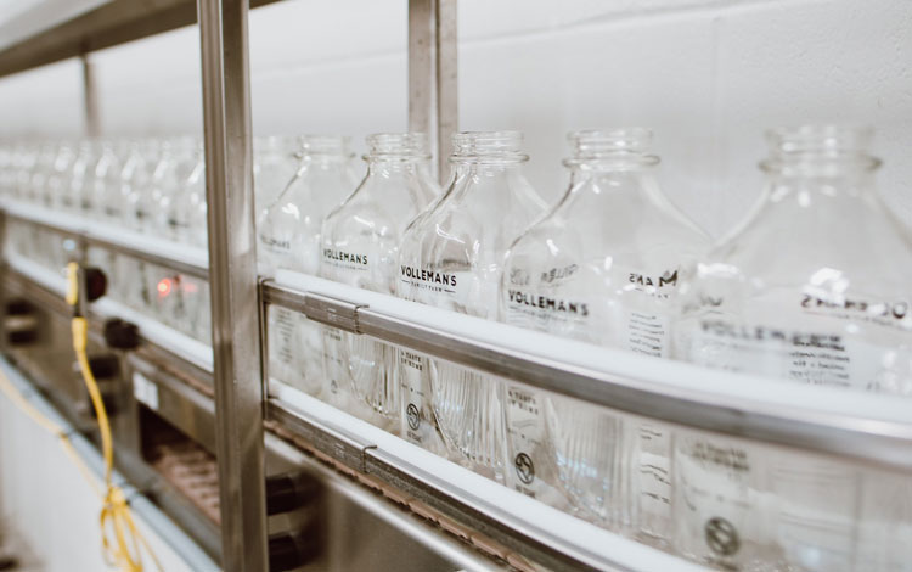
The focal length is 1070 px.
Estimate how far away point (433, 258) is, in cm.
74.7
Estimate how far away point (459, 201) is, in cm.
75.8
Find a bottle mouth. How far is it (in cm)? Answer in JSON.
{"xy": [818, 145], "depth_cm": 55.1}
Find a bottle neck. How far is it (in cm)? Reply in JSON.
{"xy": [820, 178], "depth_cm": 56.0}
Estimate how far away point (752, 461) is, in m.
0.56
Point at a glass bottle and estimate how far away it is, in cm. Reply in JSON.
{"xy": [603, 307], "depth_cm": 64.3}
